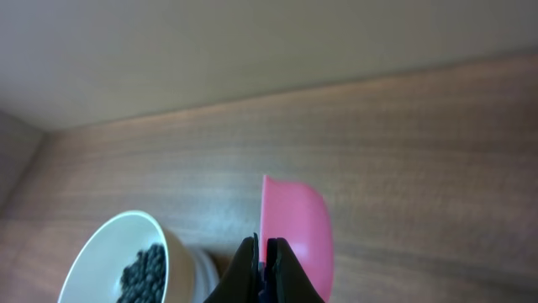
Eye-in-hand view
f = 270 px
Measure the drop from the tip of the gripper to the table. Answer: 21.7 cm.
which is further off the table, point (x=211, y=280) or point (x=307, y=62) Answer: Point (x=307, y=62).
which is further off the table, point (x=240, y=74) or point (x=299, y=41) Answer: Point (x=299, y=41).
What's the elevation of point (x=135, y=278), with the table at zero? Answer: 5.2 cm.
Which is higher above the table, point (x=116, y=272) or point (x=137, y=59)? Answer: Point (x=137, y=59).
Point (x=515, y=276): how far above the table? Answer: 0.0 cm.
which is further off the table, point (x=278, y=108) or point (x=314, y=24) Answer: Point (x=314, y=24).
